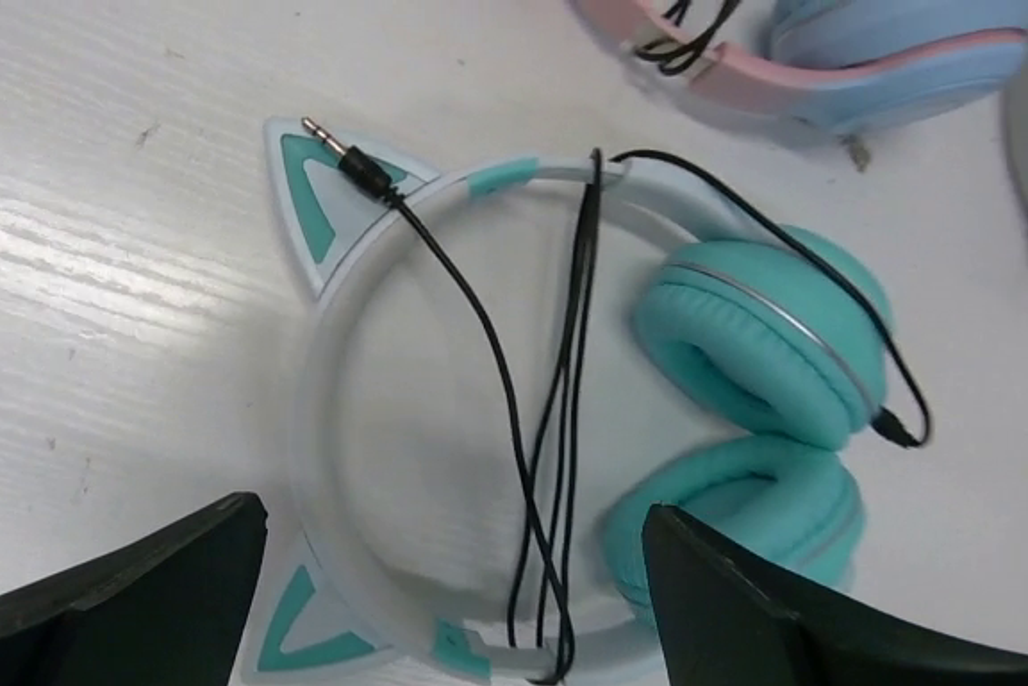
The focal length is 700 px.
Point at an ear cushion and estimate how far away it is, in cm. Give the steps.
Position in the image: (741, 356)
Edge pixels: (666, 268), (869, 419)
Span in pixels = √((869 - 666)² + (419 - 268)²) = 253 px
Actual span ≈ 8.1 cm
Distance = focal length · actual span / span in pixels = 700 · 8.1 / 253 = 22.4 cm
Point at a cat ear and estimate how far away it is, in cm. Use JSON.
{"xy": [325, 215], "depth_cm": 21.6}
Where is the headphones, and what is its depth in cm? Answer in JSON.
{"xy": [848, 66], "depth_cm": 23.7}
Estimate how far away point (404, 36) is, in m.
0.232
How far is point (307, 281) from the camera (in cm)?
22.9
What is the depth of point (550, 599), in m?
0.273
